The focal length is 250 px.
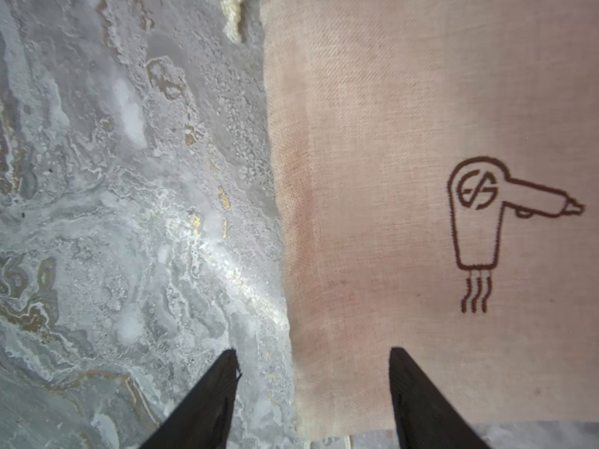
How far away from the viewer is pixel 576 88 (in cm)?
10.9

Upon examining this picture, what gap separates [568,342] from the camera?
127 millimetres

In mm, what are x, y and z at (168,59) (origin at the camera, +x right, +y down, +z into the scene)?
(-65, -77, 128)

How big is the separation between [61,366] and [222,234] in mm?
131

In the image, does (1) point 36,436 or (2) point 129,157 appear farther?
(1) point 36,436

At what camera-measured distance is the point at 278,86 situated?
0.122 meters

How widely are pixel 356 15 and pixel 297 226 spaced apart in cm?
9.6

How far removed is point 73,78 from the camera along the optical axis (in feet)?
0.440

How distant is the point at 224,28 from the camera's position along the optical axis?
123 mm

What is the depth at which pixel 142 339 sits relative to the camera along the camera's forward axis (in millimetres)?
153

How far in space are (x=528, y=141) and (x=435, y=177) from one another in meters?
0.045

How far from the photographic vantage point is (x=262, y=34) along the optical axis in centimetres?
12.1

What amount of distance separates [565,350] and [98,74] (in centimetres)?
27.8

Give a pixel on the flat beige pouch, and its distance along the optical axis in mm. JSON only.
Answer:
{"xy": [416, 194], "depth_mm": 124}

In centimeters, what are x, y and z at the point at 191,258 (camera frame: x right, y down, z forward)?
(-5.9, 1.7, 14.2)

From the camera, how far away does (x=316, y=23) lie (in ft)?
0.380

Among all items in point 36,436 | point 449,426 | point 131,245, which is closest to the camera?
point 449,426

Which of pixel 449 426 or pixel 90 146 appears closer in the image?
pixel 449 426
